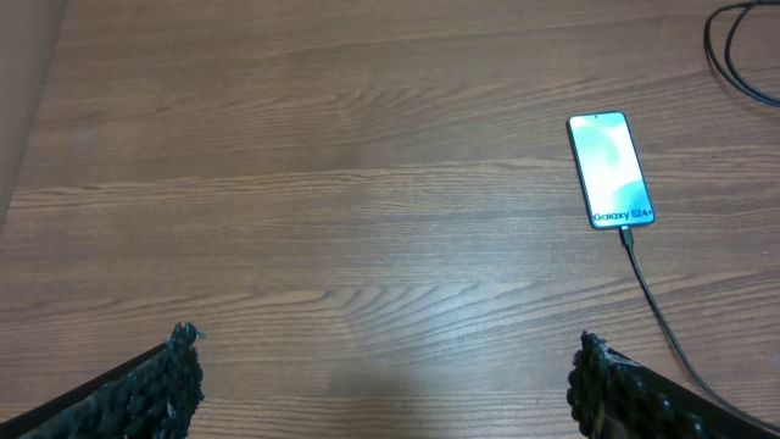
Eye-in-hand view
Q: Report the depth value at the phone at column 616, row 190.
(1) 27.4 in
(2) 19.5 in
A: (2) 19.5 in
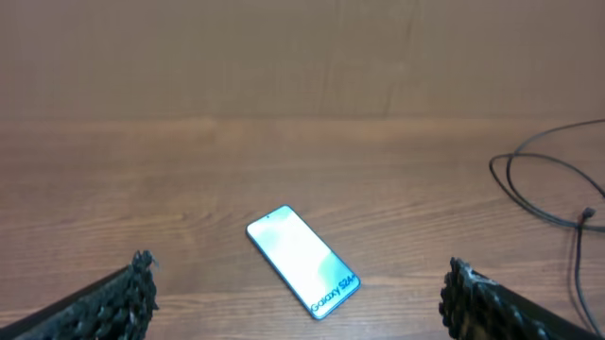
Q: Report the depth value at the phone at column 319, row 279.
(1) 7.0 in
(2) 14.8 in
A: (2) 14.8 in
